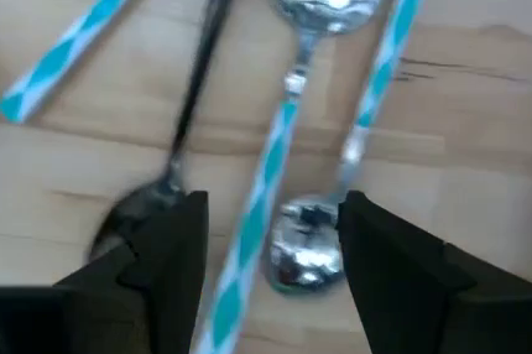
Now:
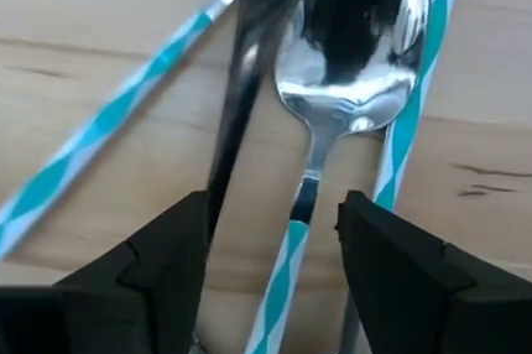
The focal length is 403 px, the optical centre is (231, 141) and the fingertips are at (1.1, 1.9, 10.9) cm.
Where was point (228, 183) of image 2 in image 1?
[208, 67]
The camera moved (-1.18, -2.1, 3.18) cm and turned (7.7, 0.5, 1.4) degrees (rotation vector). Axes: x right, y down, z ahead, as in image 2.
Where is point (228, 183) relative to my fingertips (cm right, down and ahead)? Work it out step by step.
Match in image 1: (208, 67)
Lens distortion: small
Corrected for the turn = (208, 67) rotated by (-7.7, -0.5, -1.4) degrees = (204, 123)
Shift in y = 123 − 183 = -60 px
Pixels from centre = 123 − 141 = -18 px
Depth = (focal length × move down − pixels from centre × move ahead) ÷ shift = (403 × (-2.1) − (-18) × 3.18) ÷ (-60) = (-846.3 − (-57.24)) ÷ (-60) = -789.06 ÷ (-60) = 13.2 cm
Right of the camera = (x − centre x) × depth ÷ focal length = (228 − 231) × 13.2 ÷ 403 = -0.1 cm
Down from the camera = (y − centre y) × depth ÷ focal length = (183 − 141) × 13.2 ÷ 403 = 1.4 cm
From the fingertips = (right, down, depth) − fingertips = (-0.1, 1.4, 13.2) − (1.1, 1.9, 10.9) = (-1.2, -0.5, 2.3) cm
Is that point where the fingertips would close? no
